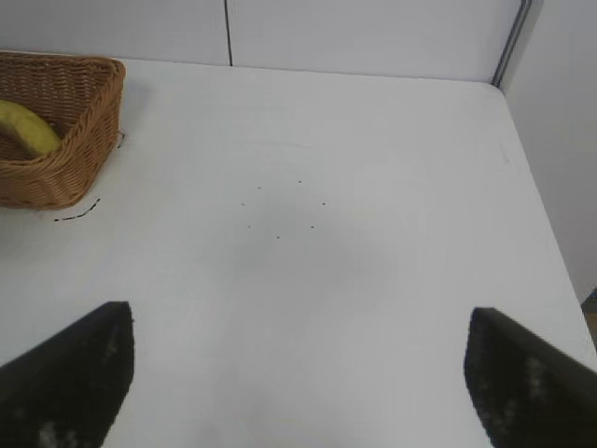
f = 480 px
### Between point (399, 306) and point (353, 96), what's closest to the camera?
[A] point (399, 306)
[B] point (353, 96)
A

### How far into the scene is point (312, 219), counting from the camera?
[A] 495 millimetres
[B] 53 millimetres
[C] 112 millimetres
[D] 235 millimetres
A

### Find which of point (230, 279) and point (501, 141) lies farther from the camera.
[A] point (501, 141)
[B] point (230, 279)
A

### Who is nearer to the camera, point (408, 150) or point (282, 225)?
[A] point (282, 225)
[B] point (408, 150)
A

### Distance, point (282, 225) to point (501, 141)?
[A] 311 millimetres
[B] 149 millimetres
A

